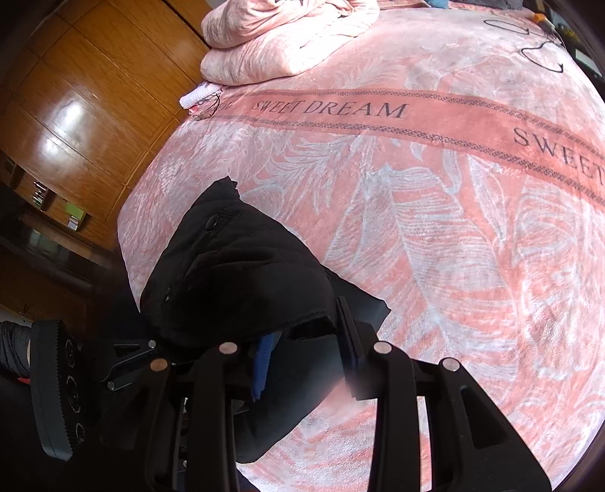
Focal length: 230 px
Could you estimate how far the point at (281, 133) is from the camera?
40.8 centimetres

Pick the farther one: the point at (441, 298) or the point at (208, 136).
The point at (208, 136)

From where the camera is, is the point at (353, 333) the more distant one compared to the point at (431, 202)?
No

